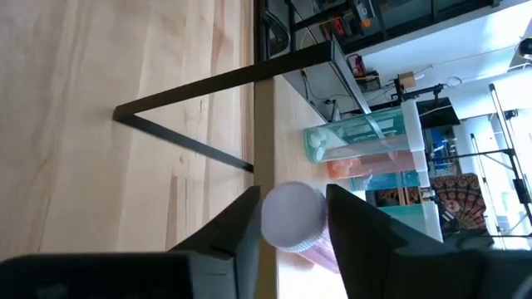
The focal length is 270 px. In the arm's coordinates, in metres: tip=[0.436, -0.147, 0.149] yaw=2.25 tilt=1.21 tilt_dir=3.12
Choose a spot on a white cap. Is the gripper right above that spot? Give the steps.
White cap: pixel (294, 203)
Where the gripper would land: (86, 225)
Error right in the picture ≈ -0.009 m, ignoring height (the point only appears right of the landing spot because of the viewpoint)
Error up in the picture ≈ -0.005 m, ignoring height (the point only appears above the landing spot because of the viewpoint)
Picture right, in the arm's axes = (cos(yaw), sin(yaw)) = (cos(2.25), sin(2.25)) = (-0.628, 0.778)
Picture up, in the arm's axes = (-sin(yaw), cos(yaw)) = (-0.778, -0.628)
Move = error right × picture right + error up × picture up = -0.009 × (-0.628, 0.778) + (-0.005) × (-0.778, -0.628) = (0.010, -0.004) m
Goal = tip + move = (0.436, -0.147) + (0.010, -0.004) = (0.446, -0.151) m
Length of the move = √(0.010² + (-0.004)²) = 0.011 m
Lined up (within 0.02 m)? 0.011 < 0.02, so yes
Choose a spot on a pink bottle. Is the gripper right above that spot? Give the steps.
Pink bottle: pixel (396, 161)
Where the gripper would land: (86, 225)
Error right in the picture ≈ 0.078 m
Error up in the picture ≈ 0.036 m
Picture right, in the arm's axes = (cos(yaw), sin(yaw)) = (cos(2.25), sin(2.25)) = (-0.628, 0.778)
Picture up, in the arm's axes = (-sin(yaw), cos(yaw)) = (-0.778, -0.628)
Move = error right × picture right + error up × picture up = 0.078 × (-0.628, 0.778) + 0.036 × (-0.778, -0.628) = (-0.077, 0.038) m
Goal = tip + move = (0.436, -0.147) + (-0.077, 0.038) = (0.359, -0.109) m
Length of the move = √((-0.077)² + 0.038²) = 0.086 m
Lined up (within 0.02 m)? 0.086 ≥ 0.02, so no
